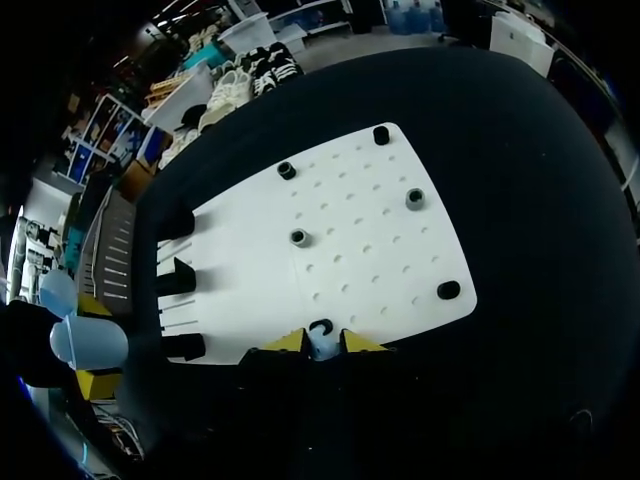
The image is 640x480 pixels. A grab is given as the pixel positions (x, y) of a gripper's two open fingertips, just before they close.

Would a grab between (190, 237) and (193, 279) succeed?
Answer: No

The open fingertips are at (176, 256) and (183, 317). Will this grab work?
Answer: Yes

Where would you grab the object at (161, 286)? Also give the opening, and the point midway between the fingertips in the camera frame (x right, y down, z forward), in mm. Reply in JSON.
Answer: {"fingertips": [[188, 312], [198, 245]], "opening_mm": 63, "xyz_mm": [-121, 25, 164]}

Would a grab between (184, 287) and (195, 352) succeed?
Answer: No

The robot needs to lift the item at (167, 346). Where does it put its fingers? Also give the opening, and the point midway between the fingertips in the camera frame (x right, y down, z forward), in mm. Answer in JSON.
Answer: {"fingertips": [[184, 321], [192, 368]], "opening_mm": 46, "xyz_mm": [-129, 89, 155]}

